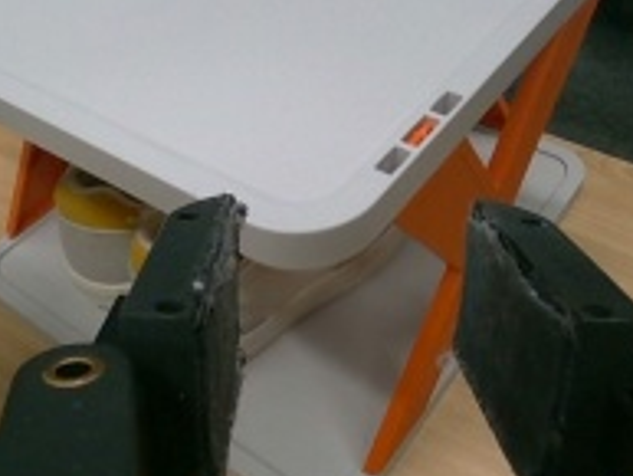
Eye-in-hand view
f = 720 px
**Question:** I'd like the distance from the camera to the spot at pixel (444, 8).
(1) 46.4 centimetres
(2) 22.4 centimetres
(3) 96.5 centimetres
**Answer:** 2

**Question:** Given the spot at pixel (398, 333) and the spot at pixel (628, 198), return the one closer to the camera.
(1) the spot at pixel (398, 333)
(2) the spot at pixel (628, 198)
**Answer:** 1

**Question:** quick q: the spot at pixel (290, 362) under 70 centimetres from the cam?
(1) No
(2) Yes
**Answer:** 2

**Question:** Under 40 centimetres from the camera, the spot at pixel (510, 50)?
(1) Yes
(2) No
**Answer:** 1

